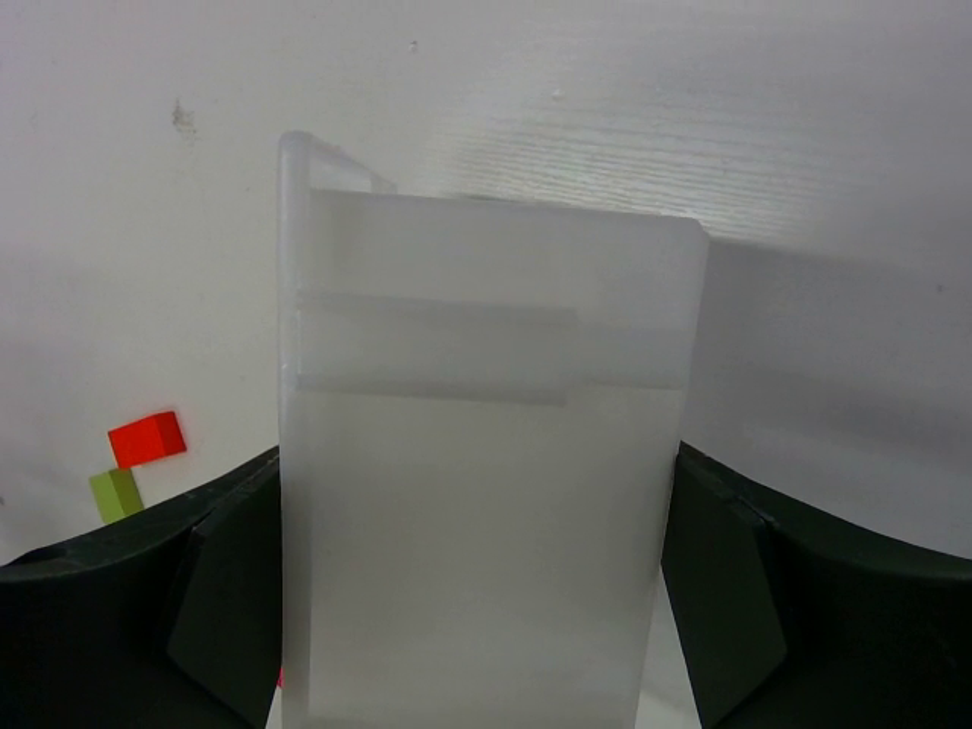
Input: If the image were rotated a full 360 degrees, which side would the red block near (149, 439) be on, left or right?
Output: left
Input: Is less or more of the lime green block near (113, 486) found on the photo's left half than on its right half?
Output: more
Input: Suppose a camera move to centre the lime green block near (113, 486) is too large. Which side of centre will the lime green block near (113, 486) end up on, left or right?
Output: right
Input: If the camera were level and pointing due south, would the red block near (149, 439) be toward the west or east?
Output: east
